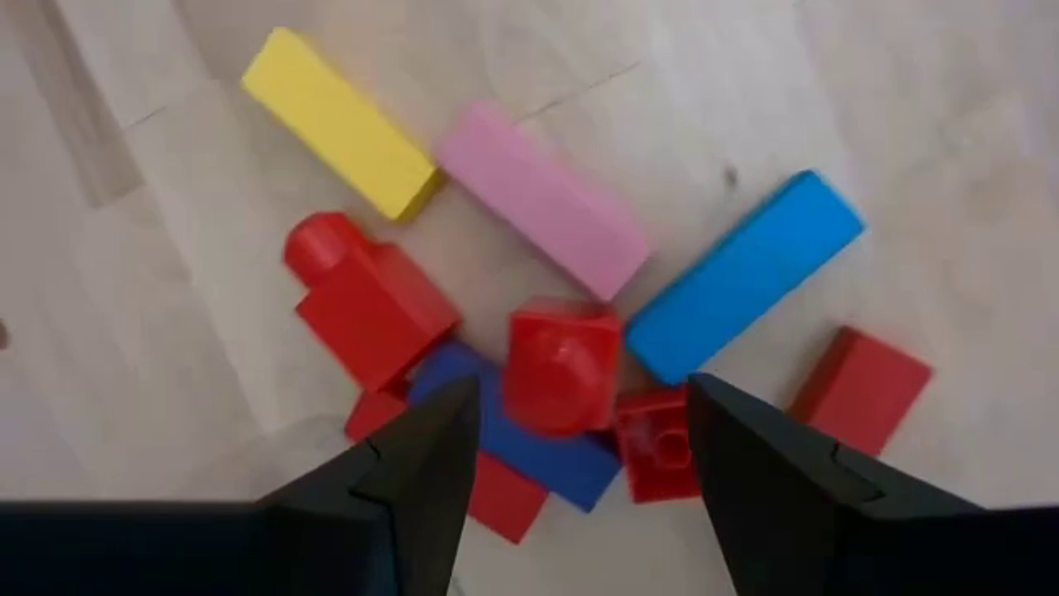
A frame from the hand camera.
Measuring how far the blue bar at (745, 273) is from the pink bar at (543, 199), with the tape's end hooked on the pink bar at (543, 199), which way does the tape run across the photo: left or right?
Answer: right
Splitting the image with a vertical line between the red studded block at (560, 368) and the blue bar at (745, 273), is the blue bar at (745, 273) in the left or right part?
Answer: right
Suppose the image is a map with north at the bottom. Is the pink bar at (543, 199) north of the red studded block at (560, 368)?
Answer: no
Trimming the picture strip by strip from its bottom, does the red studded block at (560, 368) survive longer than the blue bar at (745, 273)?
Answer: no
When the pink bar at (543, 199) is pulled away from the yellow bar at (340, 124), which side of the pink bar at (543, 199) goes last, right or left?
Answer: left
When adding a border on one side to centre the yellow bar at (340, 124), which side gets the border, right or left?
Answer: left
